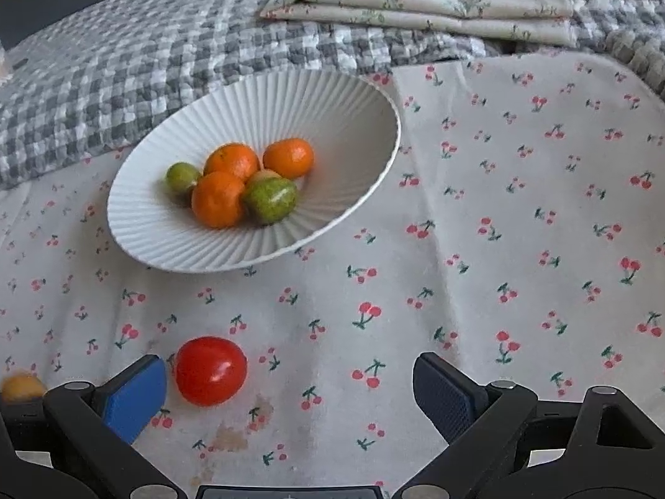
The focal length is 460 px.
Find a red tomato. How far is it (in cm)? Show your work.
Location: (212, 368)
Edges: (175, 371), (246, 371)
Span in the image = 246 - 175 = 71 px
Real span: about 3.7 cm
Distance from the camera = focal length * real span / span in the image = 460 * 3.7 / 71 = 24.0 cm
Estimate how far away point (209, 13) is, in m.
0.496
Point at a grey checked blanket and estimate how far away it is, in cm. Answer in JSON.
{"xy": [119, 64], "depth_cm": 45.3}
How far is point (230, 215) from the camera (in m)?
0.293
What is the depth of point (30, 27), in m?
0.832
